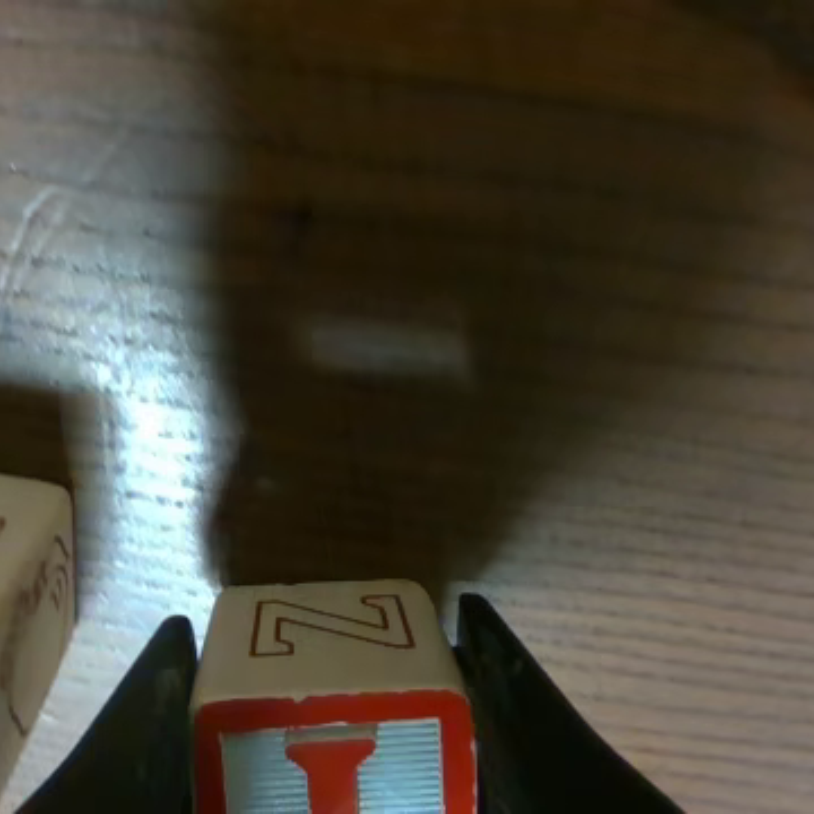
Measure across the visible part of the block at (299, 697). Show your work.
Real size ≈ 3.0 cm
Edges: (193, 697), (466, 697)
Size in the image = 466 − 193 = 273 px
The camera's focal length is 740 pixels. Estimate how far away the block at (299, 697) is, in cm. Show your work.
Depth = focal length × real size / size in the image = 740 × 3.0 / 273 = 8.1 cm
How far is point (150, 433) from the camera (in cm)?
9.3
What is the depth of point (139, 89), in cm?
7.5
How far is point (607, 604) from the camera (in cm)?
10.2
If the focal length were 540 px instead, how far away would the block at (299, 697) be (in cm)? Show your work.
Depth = focal length × real size / size in the image = 540 × 3.0 / 273 = 5.9 cm
